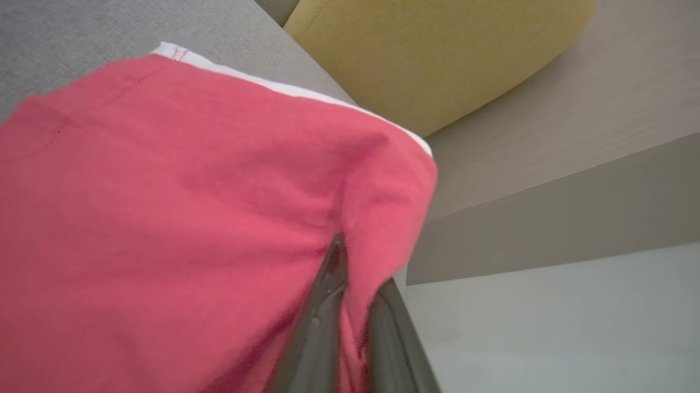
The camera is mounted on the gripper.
(1) What depth would a depth sensor at the camera report for the plain wall @ <547, 109>? Tell me briefly.
Solution: The depth is 402 millimetres.
(2) Now determine: the spot at pixel <639, 220> or the spot at pixel <142, 28>, which is farther from the camera? Tell me briefly.
Solution: The more distant is the spot at pixel <639, 220>.
(3) Find the depth of the spot at pixel <390, 87>. Tell me briefly.
Solution: Maybe 429 millimetres.
(4) In this picture, how far from the camera is the spot at pixel <588, 204>? Tell me briefly.
Solution: About 338 millimetres.
(5) I'd like the distance from the camera to the spot at pixel <617, 215>. Tell me briefly.
Solution: Somewhere near 339 millimetres.
(6) How far away from the viewer does the spot at pixel <505, 29> sit? Tell me briefly.
Solution: The depth is 339 millimetres.
(7) how far away is the spot at pixel <573, 95> from the camera in this shot
Tell me briefly.
Solution: It's roughly 382 millimetres from the lens.
